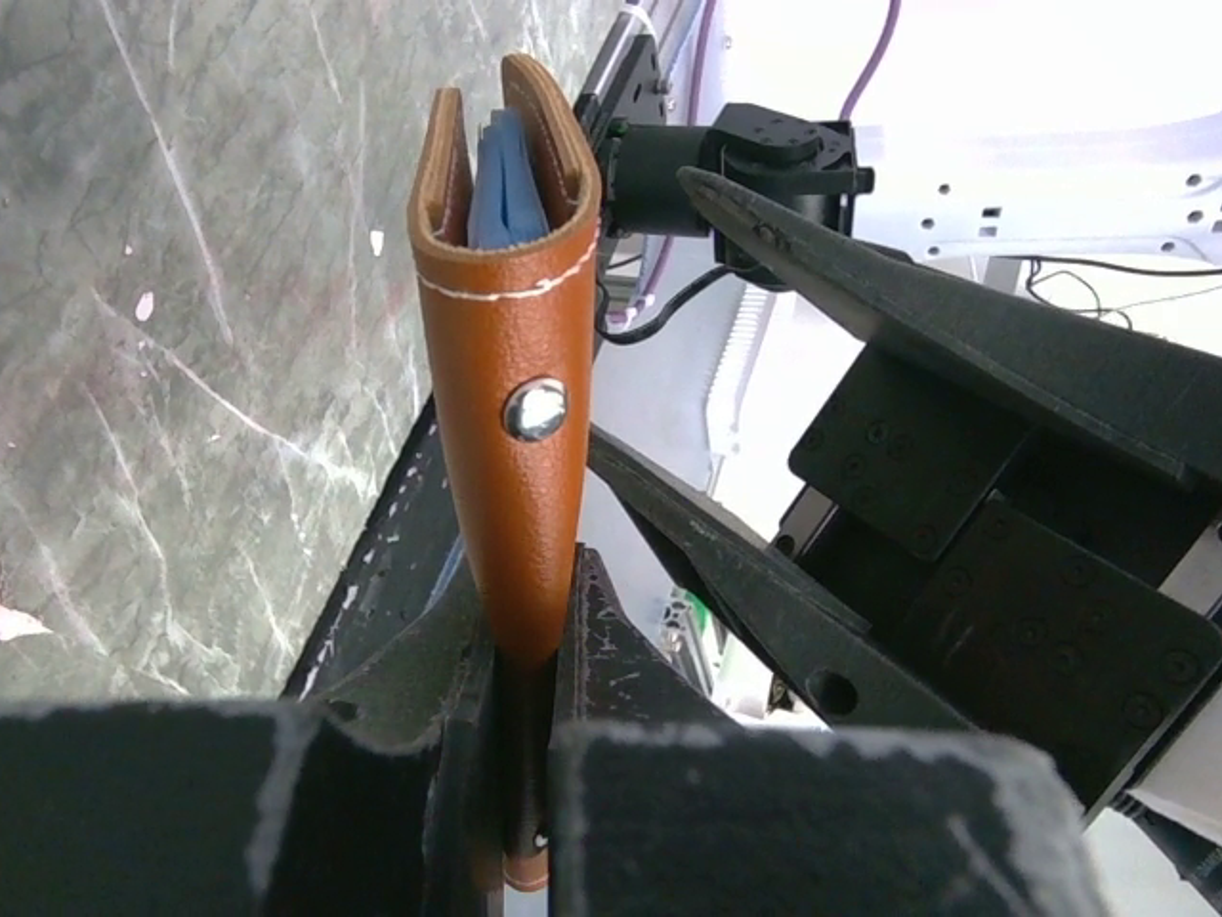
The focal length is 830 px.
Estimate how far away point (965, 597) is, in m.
0.17
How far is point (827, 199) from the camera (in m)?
0.41
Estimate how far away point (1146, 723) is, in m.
0.14
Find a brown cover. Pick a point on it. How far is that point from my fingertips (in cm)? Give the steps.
Where the fingertips would meet: pixel (546, 560), depth: about 14.9 cm
Brown cover: pixel (506, 300), depth: about 6.9 cm
Ahead = object depth - fingertip depth = 6.9 - 14.9 = -8.0 cm
Right of the fingertips: about 0.0 cm
Down from the fingertips: about -3.1 cm
Distance = sqrt(ahead^2 + right^2 + down^2) = sqrt((-8.0)^2 + 0.0^2 + (-3.1)^2) = 8.6 cm
